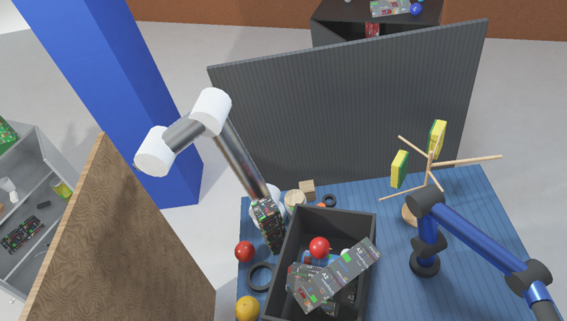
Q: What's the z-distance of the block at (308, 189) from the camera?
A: 1.42 meters.
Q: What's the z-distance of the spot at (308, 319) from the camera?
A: 1.15 meters.
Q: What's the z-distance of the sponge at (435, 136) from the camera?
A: 1.20 meters.
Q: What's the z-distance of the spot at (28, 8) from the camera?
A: 1.60 meters.
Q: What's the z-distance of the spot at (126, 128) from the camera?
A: 2.10 meters.
